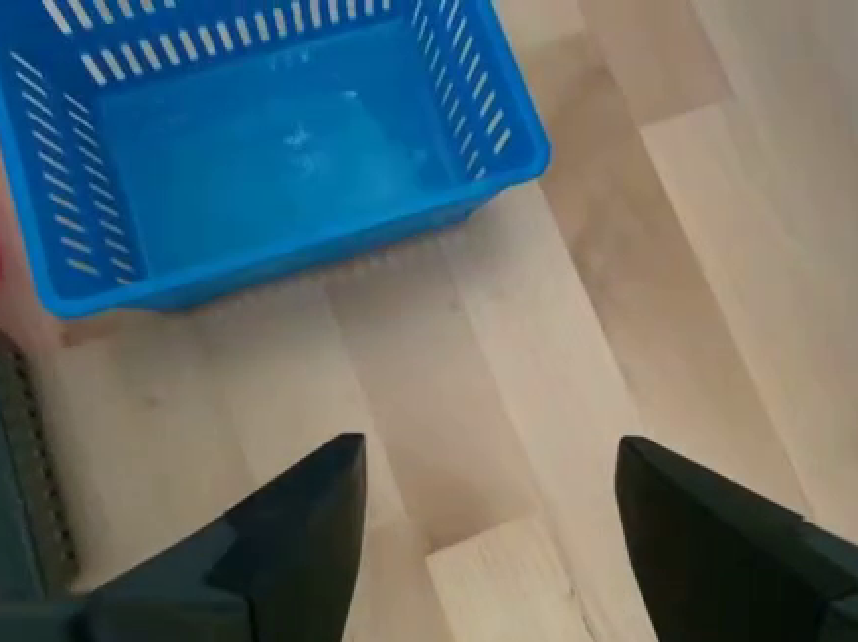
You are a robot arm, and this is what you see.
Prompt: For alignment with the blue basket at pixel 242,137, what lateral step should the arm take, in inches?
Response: The horizontal offset in the image from the tool tip to the blue basket at pixel 242,137 is 3.3 in to the left.

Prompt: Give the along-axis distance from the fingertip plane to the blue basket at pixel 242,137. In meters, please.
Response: Looking down the gripper's axis, the fingertips are behind the blue basket at pixel 242,137 by 0.164 m.

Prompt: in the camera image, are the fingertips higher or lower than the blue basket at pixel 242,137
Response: The fingertips are lower in the camera image.

